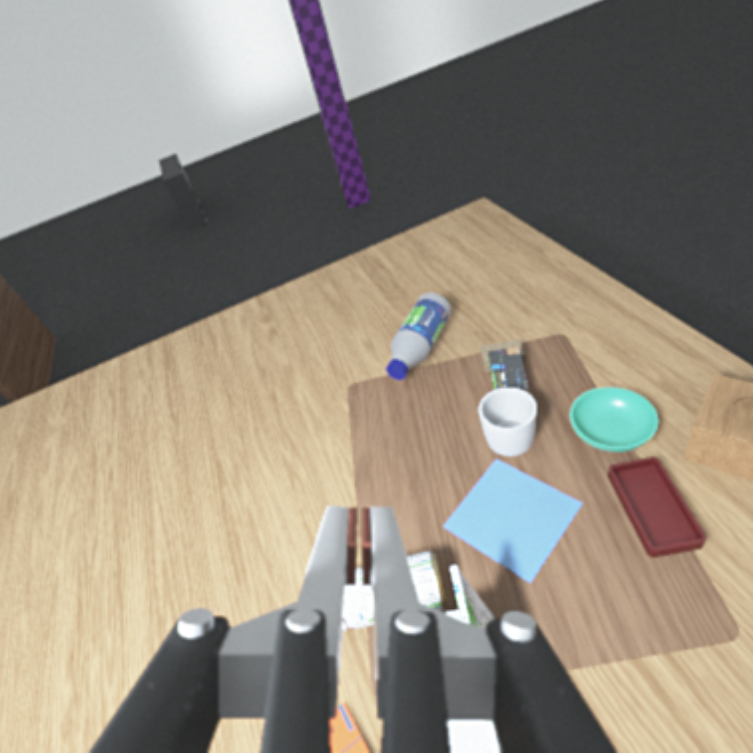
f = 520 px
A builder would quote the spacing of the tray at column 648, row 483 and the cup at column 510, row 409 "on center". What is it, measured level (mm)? 168
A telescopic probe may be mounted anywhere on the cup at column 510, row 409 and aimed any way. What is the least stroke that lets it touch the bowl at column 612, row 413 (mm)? 39
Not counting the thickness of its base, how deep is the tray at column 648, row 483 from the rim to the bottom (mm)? 11
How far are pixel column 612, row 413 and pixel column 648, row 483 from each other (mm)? 99
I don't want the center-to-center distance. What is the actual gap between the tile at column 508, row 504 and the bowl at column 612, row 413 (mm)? 64
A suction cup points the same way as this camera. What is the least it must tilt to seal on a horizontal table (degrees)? 47
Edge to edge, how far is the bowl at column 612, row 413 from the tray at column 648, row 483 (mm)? 11
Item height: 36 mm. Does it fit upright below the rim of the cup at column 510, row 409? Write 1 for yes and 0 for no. 1
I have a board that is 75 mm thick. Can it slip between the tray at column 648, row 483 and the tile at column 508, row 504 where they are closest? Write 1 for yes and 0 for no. 0
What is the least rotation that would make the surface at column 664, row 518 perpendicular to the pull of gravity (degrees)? 0
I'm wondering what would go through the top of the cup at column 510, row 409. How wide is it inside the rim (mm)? 59
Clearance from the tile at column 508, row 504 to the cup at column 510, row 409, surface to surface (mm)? 10
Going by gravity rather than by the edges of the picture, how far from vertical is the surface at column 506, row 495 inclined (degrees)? 90
